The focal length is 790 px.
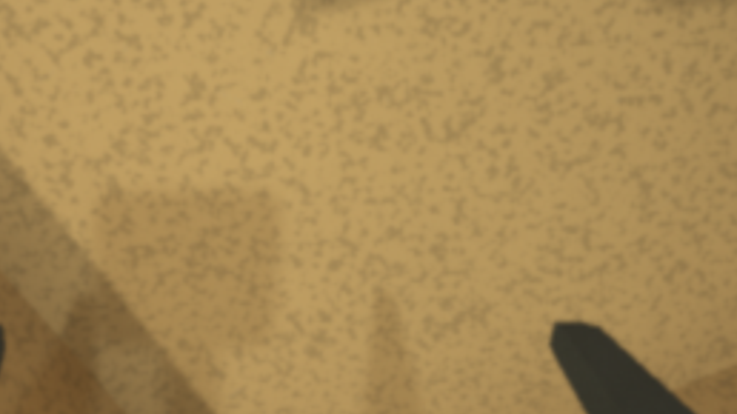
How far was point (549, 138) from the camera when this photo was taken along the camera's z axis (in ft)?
0.68

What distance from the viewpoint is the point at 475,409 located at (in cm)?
25.6

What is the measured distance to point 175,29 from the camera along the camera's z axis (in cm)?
17.2

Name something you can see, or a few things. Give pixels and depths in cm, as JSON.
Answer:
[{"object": "tray", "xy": [309, 47], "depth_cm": 18.1}]

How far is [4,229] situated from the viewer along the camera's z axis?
19.0cm

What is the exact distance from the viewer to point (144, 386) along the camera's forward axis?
227 millimetres

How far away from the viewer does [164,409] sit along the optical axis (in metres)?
0.23

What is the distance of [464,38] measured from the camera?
0.618ft
